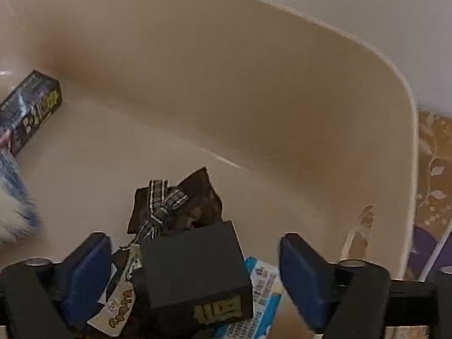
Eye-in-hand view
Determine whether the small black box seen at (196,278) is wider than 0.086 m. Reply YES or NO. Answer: NO
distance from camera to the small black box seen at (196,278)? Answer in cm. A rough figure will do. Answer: About 16 cm.
